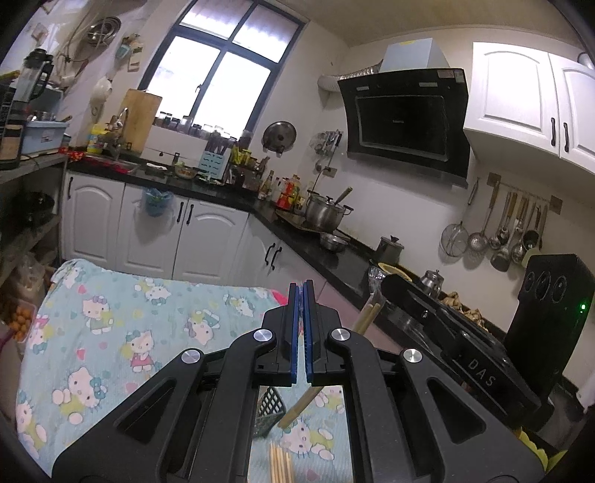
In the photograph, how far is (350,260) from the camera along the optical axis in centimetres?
104.5

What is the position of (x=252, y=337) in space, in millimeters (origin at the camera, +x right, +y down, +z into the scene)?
(-16, 36, 75)

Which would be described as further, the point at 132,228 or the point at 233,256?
the point at 233,256

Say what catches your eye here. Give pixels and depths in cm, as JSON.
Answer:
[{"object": "blue cartoon-cat cloth", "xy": [130, 315], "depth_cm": 42.2}, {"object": "basket", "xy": [269, 407], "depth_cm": 30.0}]

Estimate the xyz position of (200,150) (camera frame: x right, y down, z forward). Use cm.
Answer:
(-76.8, -68.5, 161.6)

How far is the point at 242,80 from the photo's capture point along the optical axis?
5.374 feet

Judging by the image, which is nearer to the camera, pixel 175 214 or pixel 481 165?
pixel 481 165

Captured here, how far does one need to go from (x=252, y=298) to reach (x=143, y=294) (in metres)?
0.362

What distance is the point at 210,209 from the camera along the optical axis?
1317 mm

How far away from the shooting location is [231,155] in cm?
173.9

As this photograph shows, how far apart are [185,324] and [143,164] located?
1442 mm

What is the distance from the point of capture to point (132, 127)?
1226 mm

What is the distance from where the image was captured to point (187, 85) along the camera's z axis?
144.0 centimetres

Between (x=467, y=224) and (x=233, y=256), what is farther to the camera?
(x=233, y=256)

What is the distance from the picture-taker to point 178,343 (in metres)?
0.430

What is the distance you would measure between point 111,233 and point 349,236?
1.518 meters

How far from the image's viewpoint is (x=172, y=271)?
134.6 cm

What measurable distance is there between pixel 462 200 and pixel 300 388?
3.554ft
